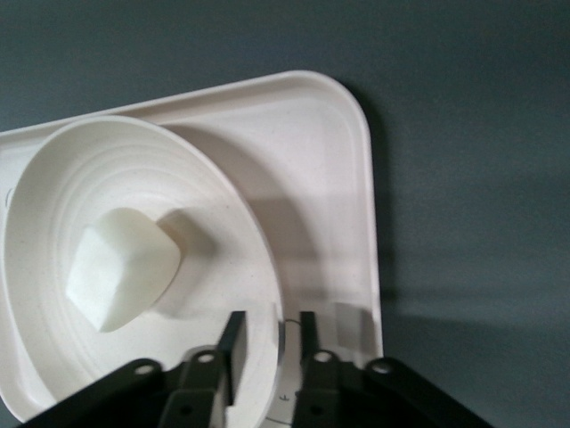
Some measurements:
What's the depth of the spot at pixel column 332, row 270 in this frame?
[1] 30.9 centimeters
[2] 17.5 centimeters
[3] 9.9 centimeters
[2] 17.5 centimeters
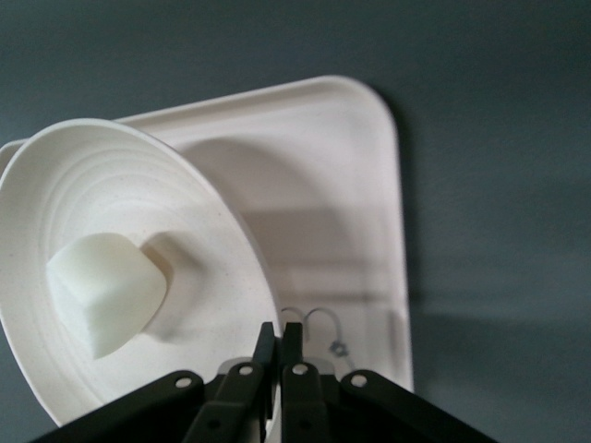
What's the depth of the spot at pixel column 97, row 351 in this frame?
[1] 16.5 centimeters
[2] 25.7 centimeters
[1] 16.5 centimeters
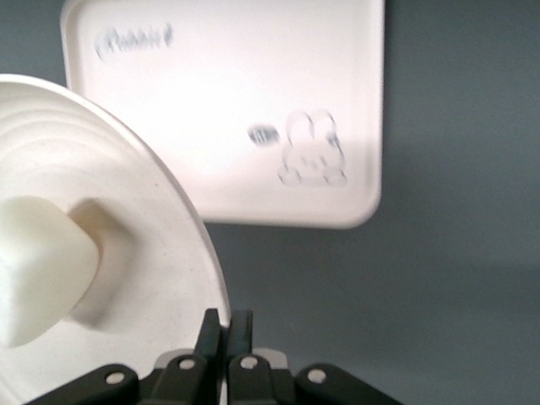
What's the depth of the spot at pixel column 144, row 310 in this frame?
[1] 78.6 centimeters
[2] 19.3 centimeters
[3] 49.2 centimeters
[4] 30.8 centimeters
[2] 19.3 centimeters
